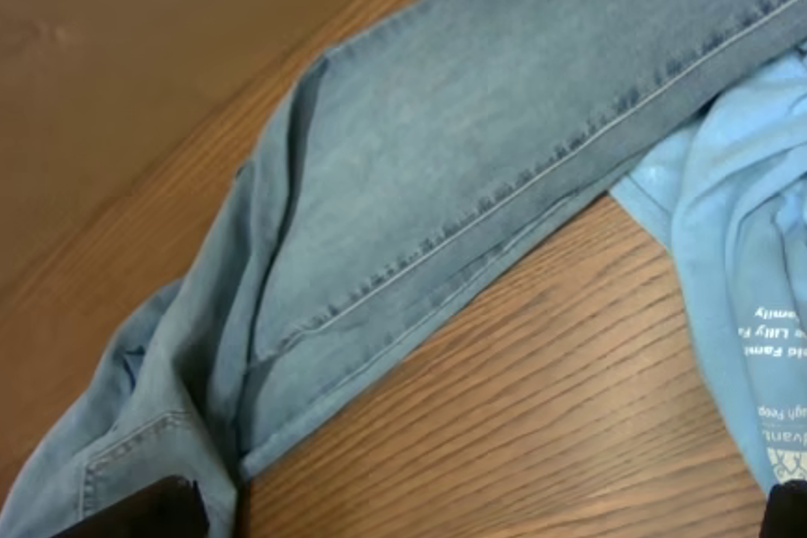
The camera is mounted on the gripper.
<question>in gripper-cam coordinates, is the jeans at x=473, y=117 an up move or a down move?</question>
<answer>up</answer>
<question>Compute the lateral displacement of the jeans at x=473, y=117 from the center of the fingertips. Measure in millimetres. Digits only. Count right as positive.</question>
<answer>-8</answer>
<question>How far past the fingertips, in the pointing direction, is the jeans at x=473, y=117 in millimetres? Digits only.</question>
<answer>327</answer>
